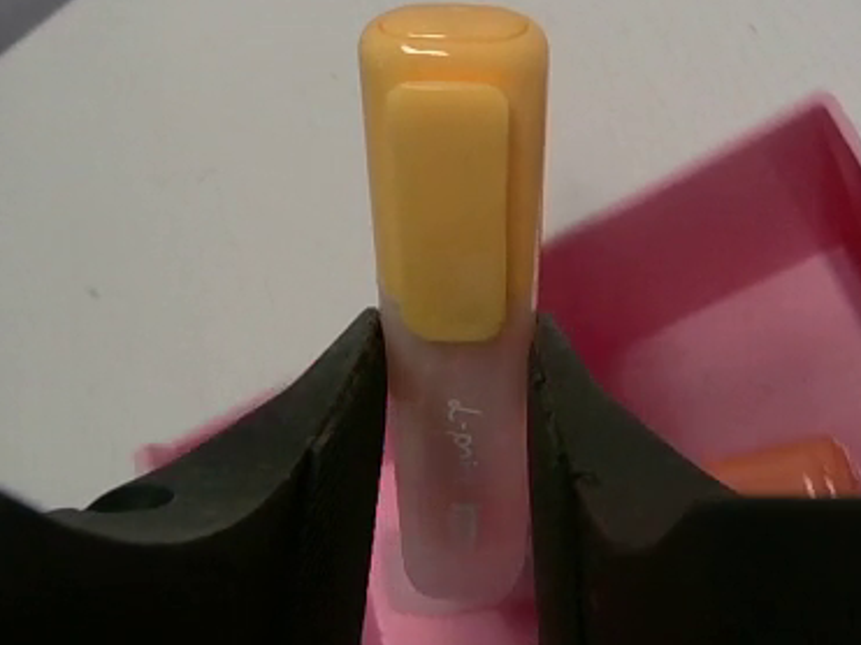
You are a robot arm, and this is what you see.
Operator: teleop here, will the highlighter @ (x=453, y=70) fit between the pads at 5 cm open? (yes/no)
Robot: Yes
